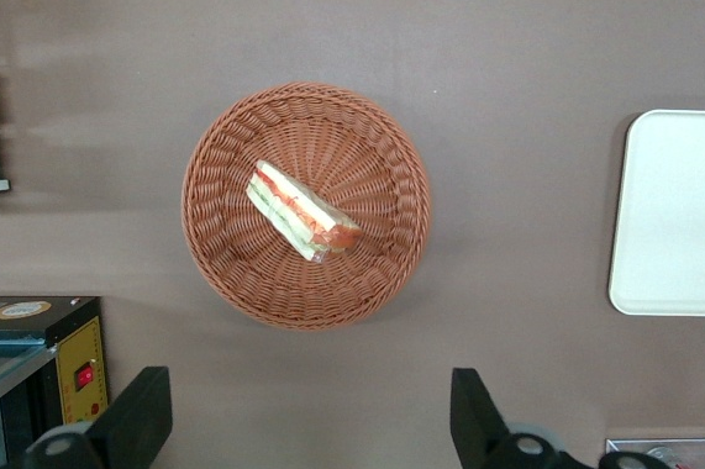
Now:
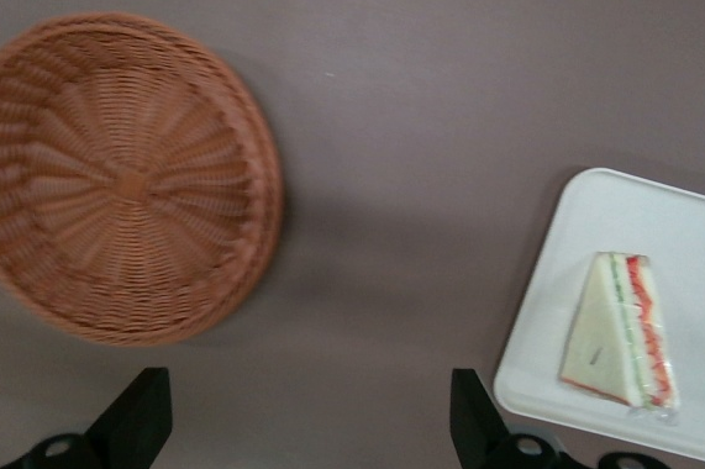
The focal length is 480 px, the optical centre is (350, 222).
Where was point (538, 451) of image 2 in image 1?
on the gripper
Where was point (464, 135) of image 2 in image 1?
[544, 112]
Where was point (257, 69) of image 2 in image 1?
[381, 101]
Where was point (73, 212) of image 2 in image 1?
[263, 239]
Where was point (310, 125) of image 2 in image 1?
[428, 132]
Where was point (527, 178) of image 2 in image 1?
[598, 133]
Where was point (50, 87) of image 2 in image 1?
[237, 149]
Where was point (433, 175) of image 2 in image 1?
[527, 148]
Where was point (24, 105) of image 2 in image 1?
[220, 167]
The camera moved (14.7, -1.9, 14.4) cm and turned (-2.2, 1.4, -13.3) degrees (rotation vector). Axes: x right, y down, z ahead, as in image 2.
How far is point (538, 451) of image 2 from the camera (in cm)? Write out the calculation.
Same point in image 1: it moves with the camera, so can't triangulate
Depth by eye ~ 10.1 cm
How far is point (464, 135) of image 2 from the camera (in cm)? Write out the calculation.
Same point in image 1: (544, 112)
Lens distortion: small
With the camera's turn undone = (544, 112) rotated by (2.2, -1.4, 13.3) degrees = (554, 140)
Shift in x = 554 - 464 = 90 px
Pixels from centre = 554 - 350 = 204 px
Depth = (focal length * move right - pixels from centre * move ahead) / shift = (480 * 14.7 - 204 * 14.4) / 90 = (7056 - 2937.6) / 90 = 4118.4 / 90 = 45.8 cm
